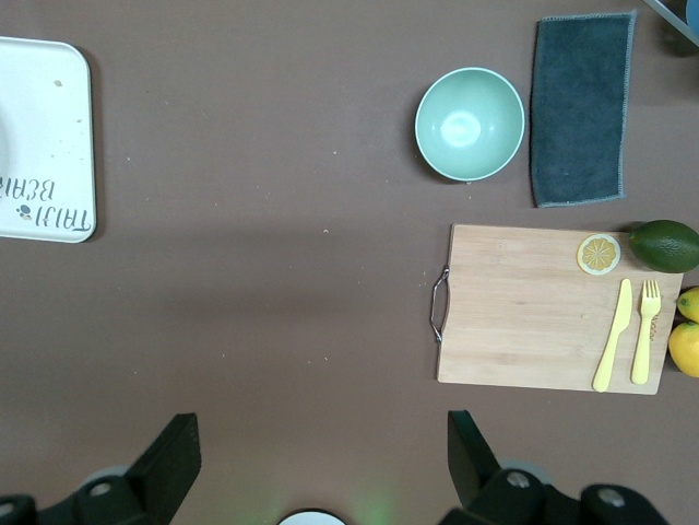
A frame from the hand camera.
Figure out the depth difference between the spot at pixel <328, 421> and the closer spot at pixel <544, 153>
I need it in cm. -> about 9.3 cm
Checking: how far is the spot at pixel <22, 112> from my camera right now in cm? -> about 57.2 cm
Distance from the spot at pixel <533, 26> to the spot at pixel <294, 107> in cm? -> about 32.6 cm
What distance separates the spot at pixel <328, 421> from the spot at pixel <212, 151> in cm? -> about 43.7 cm
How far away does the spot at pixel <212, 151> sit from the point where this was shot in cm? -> about 57.9 cm
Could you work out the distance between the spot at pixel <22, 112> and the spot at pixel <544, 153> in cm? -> about 71.2 cm
